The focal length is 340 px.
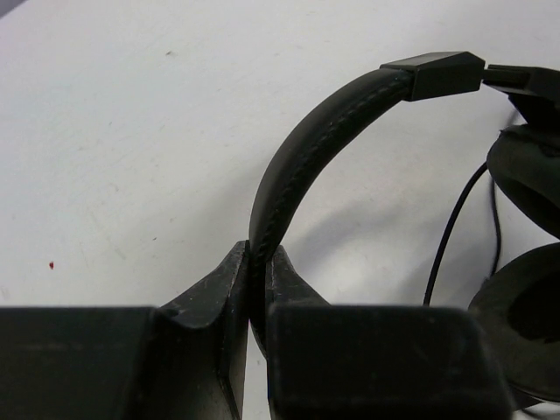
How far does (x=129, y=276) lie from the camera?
0.296 meters

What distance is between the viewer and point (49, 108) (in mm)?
346

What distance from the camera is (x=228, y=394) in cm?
7.5

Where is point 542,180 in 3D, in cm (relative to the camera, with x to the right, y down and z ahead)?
(10.0, -1.2, 12.6)

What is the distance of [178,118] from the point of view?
1.037 ft

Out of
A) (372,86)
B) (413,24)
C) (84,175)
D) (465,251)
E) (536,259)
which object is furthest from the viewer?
(84,175)

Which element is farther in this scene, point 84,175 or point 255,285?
point 84,175

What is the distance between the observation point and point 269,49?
1.025 feet

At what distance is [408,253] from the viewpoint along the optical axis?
0.259 m

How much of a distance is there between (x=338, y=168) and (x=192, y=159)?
127 millimetres

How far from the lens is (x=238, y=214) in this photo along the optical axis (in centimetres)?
28.8

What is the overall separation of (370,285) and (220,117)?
192mm

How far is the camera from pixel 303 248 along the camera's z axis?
27.4 cm

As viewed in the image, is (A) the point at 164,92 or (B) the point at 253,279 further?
(A) the point at 164,92

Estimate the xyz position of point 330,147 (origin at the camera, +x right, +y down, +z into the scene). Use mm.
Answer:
(18, -21, 110)

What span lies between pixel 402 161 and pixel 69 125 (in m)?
0.315

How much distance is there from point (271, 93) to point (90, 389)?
301 mm

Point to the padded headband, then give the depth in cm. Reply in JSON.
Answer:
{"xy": [306, 149], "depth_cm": 11.1}

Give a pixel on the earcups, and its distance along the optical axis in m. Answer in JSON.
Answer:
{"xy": [525, 175], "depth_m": 0.132}
